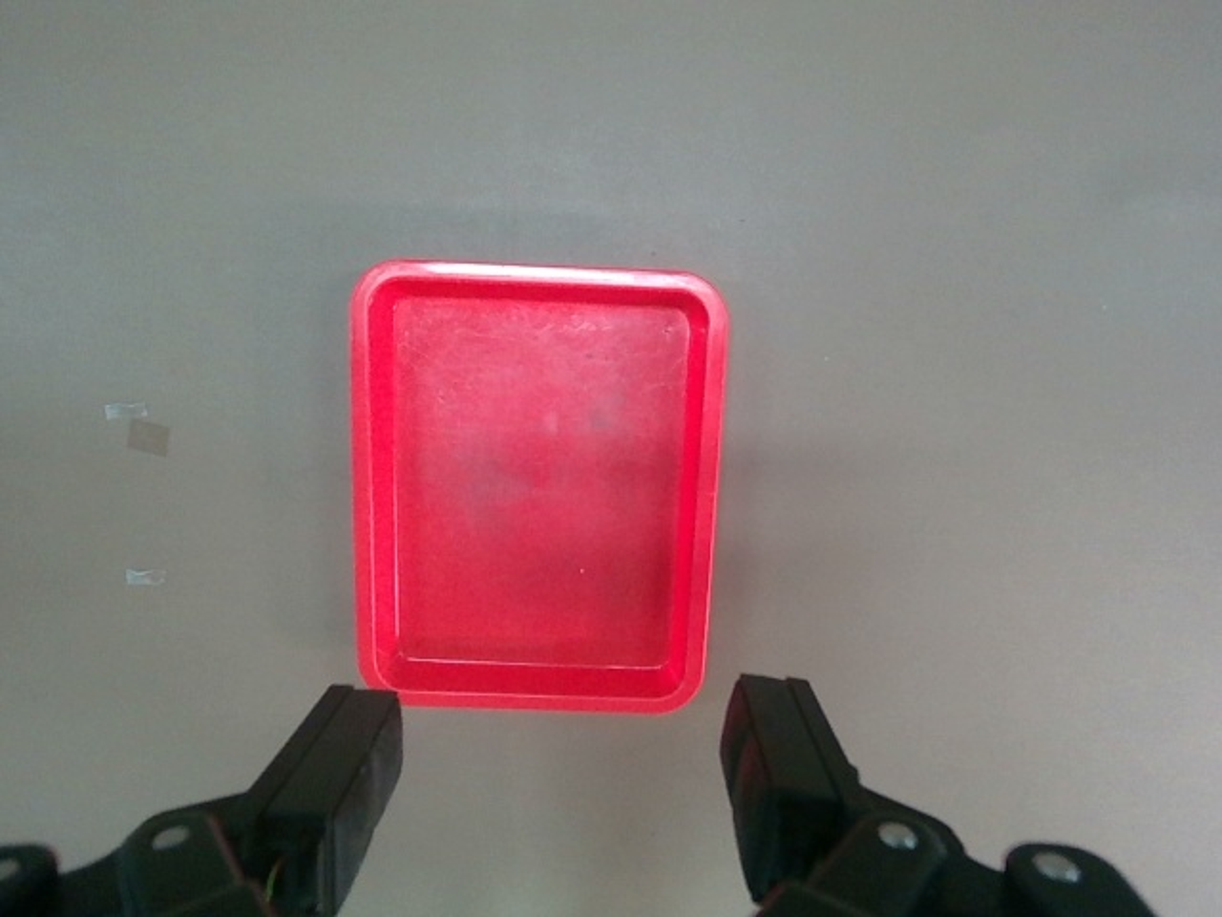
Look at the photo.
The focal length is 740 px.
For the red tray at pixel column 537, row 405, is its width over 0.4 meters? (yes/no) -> no
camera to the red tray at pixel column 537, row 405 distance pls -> 0.554 meters
